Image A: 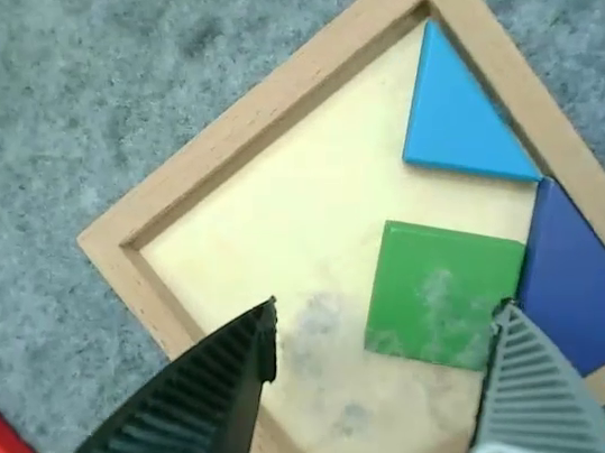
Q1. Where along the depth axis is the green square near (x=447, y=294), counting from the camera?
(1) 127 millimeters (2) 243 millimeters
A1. 1

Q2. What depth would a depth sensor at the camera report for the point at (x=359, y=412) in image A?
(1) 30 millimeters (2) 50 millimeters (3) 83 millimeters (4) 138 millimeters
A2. 4

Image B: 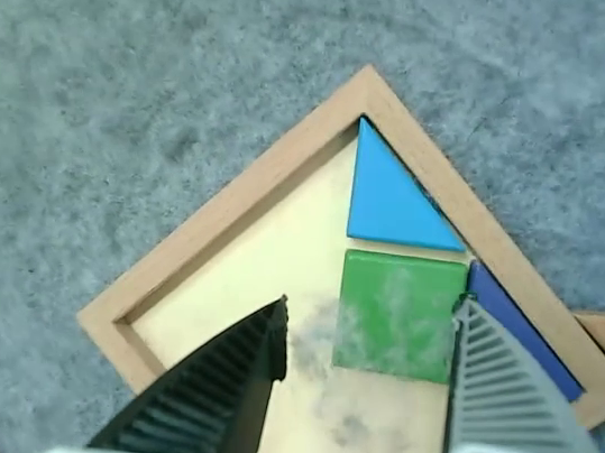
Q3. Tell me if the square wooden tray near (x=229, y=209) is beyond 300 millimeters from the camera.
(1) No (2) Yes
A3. 1

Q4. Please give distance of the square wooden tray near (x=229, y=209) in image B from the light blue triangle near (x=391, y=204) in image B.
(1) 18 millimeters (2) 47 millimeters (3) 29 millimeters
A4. 2

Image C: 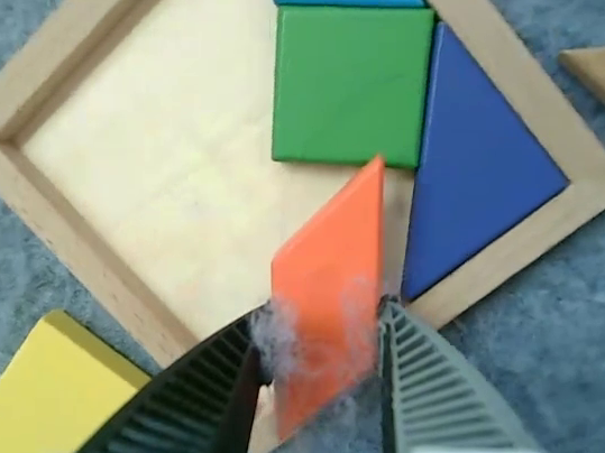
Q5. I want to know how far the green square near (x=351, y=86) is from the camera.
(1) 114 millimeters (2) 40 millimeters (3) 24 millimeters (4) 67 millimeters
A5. 1

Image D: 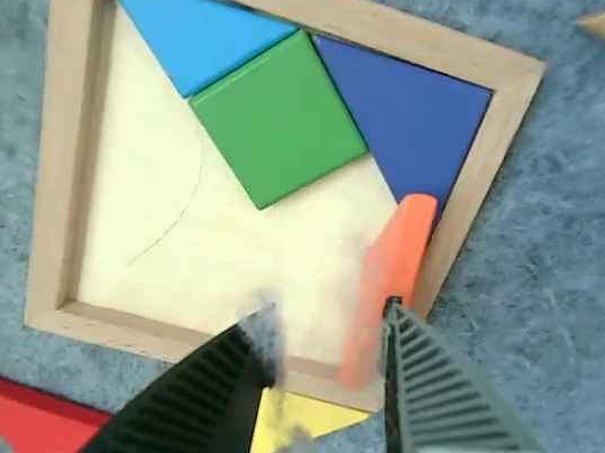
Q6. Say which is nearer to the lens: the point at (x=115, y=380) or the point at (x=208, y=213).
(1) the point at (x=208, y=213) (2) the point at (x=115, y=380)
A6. 1

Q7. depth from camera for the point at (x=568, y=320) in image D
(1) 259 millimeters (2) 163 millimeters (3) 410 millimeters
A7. 2

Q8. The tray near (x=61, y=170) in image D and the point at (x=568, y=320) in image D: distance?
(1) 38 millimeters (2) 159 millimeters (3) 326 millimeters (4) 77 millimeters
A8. 2

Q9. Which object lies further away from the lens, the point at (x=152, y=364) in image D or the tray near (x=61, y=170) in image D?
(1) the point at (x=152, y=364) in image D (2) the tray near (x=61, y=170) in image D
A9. 1

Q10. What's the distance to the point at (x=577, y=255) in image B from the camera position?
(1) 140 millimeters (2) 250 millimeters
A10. 1

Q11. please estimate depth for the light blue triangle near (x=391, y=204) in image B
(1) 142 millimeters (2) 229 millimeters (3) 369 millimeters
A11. 1

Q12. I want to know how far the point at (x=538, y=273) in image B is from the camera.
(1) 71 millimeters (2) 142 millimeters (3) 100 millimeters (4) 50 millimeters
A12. 2

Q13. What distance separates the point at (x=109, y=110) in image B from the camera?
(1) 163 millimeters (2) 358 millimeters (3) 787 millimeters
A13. 1

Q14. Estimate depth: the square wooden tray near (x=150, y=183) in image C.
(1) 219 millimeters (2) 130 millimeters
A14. 2

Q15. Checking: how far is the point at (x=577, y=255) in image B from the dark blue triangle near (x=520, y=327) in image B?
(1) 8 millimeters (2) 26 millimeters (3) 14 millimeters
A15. 2

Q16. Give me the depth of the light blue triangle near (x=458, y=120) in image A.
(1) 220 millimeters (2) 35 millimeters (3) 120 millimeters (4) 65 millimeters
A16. 3

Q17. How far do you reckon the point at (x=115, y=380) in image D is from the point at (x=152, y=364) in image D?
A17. 16 millimeters.

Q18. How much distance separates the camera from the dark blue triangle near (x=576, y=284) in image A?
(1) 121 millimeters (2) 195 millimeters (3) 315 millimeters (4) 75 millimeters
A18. 1

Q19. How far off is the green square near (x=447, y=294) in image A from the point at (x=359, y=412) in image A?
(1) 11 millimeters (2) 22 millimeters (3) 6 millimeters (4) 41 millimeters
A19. 4

